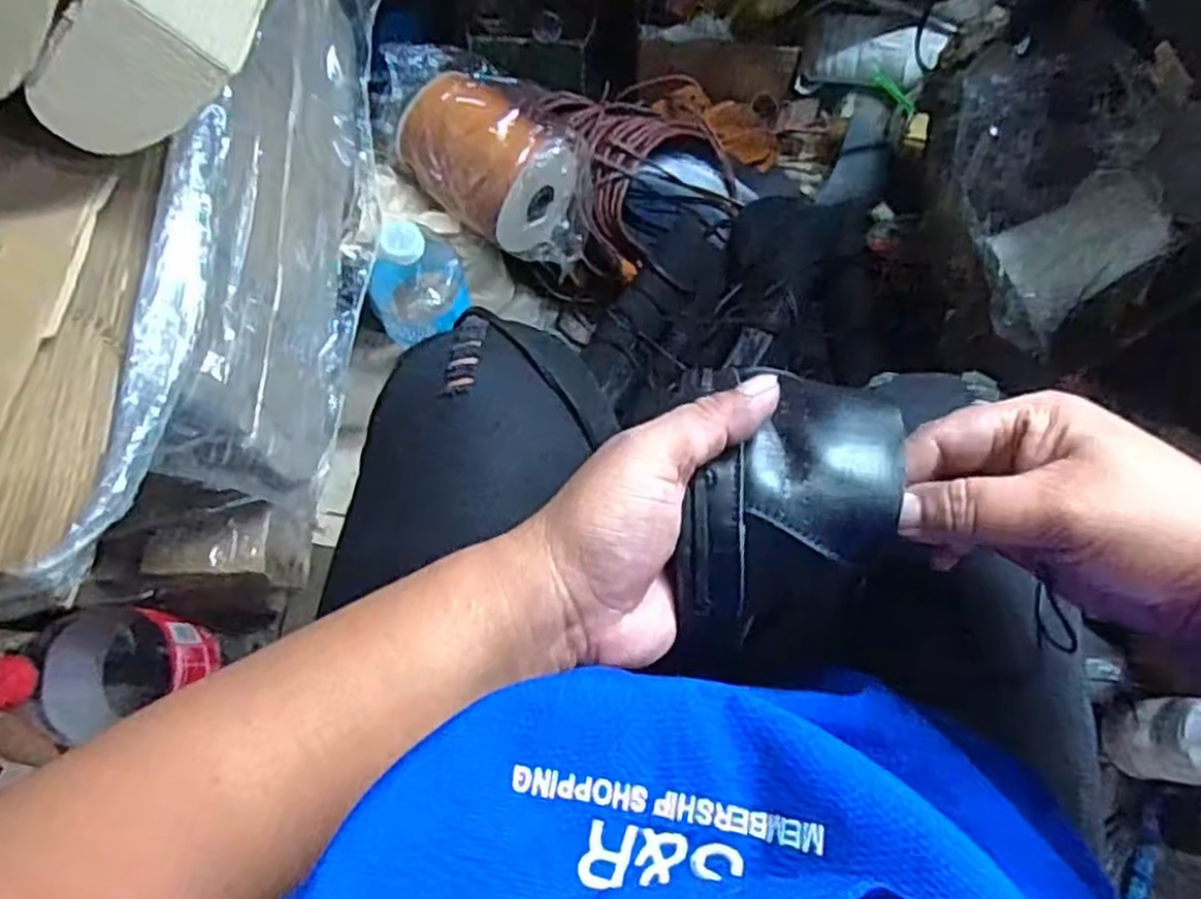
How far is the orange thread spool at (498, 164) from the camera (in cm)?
74.3
